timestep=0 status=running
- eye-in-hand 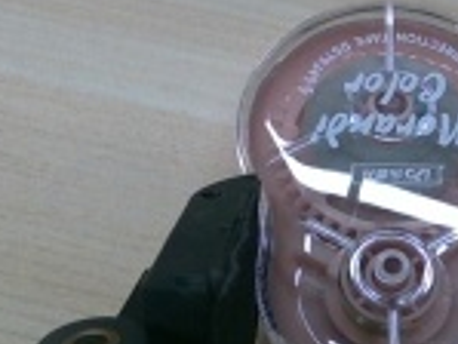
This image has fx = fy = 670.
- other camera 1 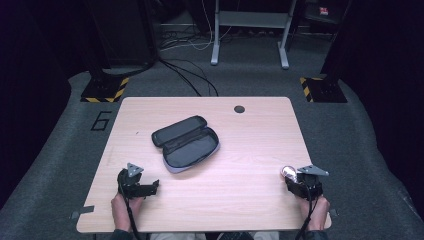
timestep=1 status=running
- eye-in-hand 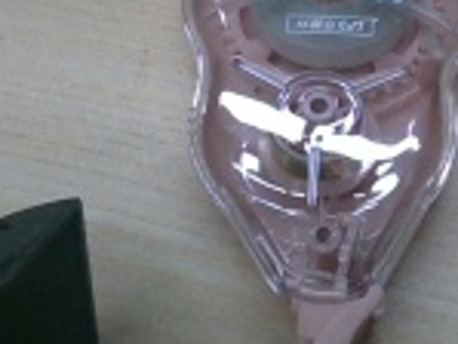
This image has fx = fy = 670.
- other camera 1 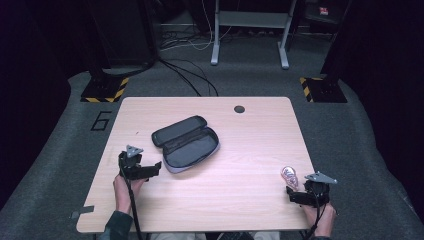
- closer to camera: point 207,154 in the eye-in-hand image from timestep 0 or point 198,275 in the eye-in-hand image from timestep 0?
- I'd say point 198,275 in the eye-in-hand image from timestep 0.
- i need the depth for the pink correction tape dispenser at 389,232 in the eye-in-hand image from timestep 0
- Close to 8.6 cm.
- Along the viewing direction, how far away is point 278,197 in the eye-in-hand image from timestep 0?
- That's 9.5 cm.
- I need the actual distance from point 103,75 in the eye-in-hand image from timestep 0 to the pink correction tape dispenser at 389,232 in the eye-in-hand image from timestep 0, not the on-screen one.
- I get 8.1 cm.
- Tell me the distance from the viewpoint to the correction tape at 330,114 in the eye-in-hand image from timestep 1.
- The depth is 10.3 cm.
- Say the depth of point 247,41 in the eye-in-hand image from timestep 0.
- Depth: 14.7 cm.
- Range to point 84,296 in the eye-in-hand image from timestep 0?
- Somewhere near 12.3 cm.
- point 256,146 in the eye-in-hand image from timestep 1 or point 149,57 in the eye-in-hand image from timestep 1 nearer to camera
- point 256,146 in the eye-in-hand image from timestep 1
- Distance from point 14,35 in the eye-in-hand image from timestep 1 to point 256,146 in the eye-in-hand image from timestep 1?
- I get 5.9 cm.
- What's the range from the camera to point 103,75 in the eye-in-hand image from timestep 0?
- About 14.6 cm.
